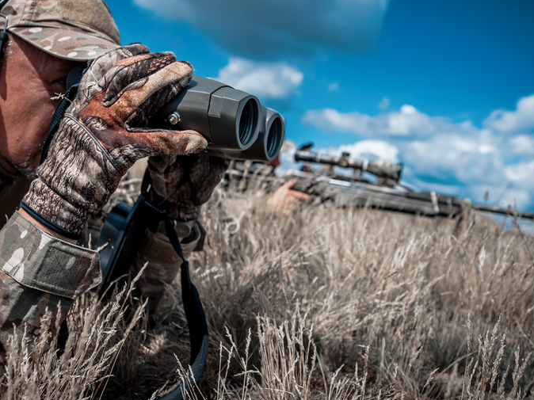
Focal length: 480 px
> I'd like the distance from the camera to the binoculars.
16.6 inches
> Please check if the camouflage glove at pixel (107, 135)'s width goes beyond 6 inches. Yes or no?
no
